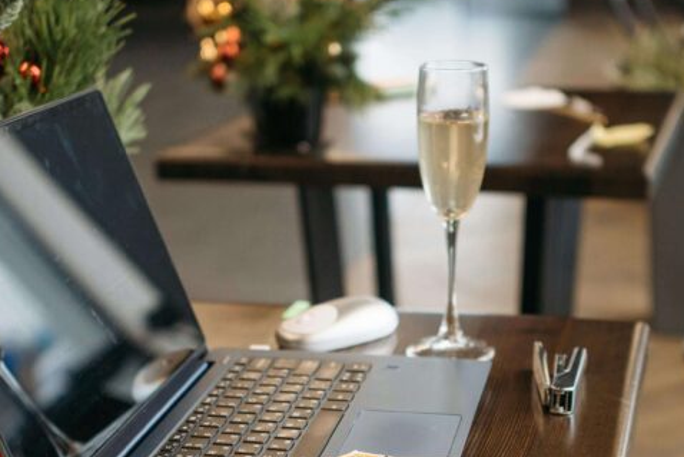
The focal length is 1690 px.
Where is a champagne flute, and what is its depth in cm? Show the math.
Position in the image: (452, 176)
Opposite edges: (452, 62), (452, 356)
Apparent span = 356 - 62 = 294 px
Actual span ≈ 20.1 cm
Depth = focal length × actual span / apparent span = 1690 × 20.1 / 294 = 115.5 cm
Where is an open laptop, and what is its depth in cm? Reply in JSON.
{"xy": [133, 347], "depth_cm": 104.0}
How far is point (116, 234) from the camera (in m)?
1.053
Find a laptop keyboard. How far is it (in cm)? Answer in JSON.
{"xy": [242, 434], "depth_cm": 99.6}
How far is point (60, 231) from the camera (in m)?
0.995
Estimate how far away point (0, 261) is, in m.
0.930
